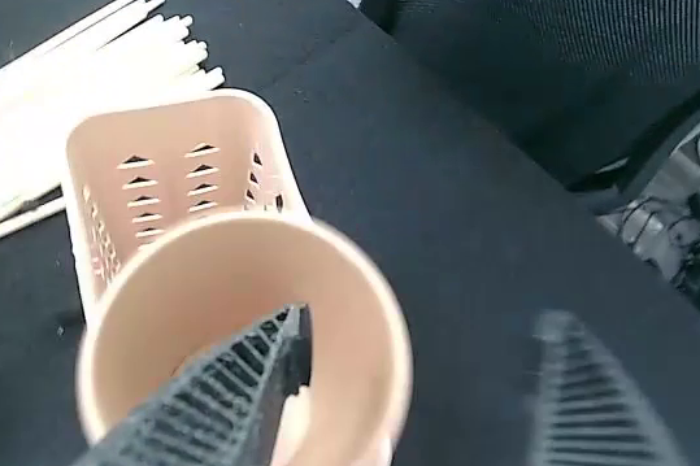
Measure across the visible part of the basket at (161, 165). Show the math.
Physical span ≈ 7.9 cm
Edge pixels: (69, 224), (285, 152)
Apparent span = sqrt((285 - 69)^2 + (224 - 152)^2) = 228 px
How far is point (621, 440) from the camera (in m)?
0.087
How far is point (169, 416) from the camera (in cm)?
9.3
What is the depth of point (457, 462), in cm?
33.5
